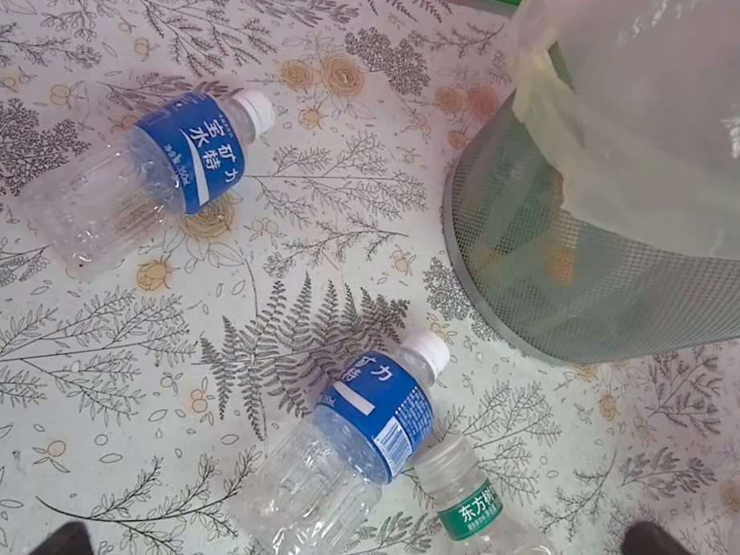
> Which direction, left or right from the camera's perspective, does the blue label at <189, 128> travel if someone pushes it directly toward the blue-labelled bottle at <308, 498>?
Right.
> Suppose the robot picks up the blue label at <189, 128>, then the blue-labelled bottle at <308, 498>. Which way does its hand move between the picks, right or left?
Right.
